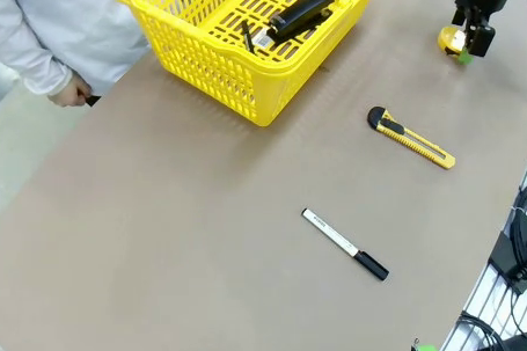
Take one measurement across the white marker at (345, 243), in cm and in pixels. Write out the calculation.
Physical size ≈ 13.4 cm
Opposite edges: (305, 211), (386, 276)
Size in the image = √((386 − 305)² + (276 − 211)²) = 104 px
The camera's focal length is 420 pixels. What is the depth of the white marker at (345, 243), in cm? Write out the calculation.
Depth = focal length × physical size ÷ size in the image = 420 × 13.4 ÷ 104 = 54.1 cm
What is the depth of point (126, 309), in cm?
50.1
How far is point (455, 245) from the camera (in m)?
0.542
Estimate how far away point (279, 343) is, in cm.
49.9
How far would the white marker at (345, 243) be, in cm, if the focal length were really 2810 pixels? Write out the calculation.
Depth = focal length × physical size ÷ size in the image = 2810 × 13.4 ÷ 104 = 362.1 cm
